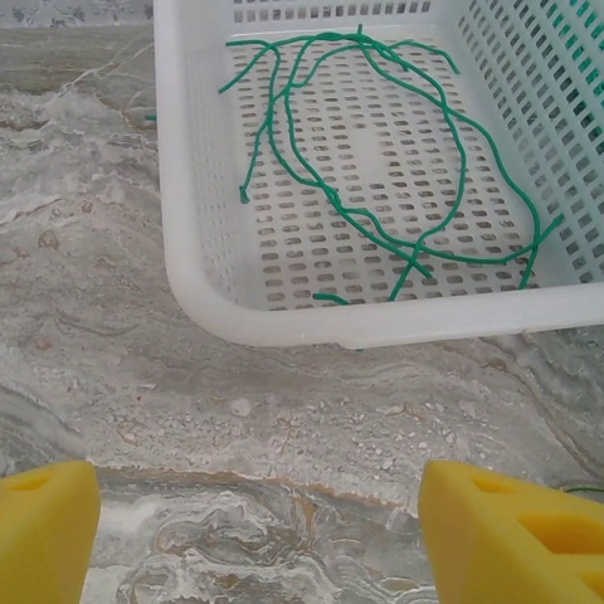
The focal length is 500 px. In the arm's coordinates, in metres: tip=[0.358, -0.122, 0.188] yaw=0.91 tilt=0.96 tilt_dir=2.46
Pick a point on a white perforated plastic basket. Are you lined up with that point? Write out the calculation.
White perforated plastic basket: pixel (220, 302)
Spot straight below the gripper: (248, 546)
Error right in the image ≈ -0.011 m
Error up in the image ≈ 0.075 m
Image right, in the arm's axes = (cos(yaw), sin(yaw)) = (cos(0.91), sin(0.91)) = (0.614, 0.790)
Image up, in the arm's axes = (-sin(yaw), cos(yaw)) = (-0.790, 0.614)
Move = error right × image right + error up × image up = -0.011 × (0.614, 0.790) + 0.075 × (-0.790, 0.614) = (-0.066, 0.037) m
New position = tip + move = (0.358, -0.122) + (-0.066, 0.037) = (0.292, -0.085) m
Distance to move = √((-0.066)² + 0.037²) = 0.076 m
Lined up (within 0.02 m)? 0.076 ≥ 0.02, so no
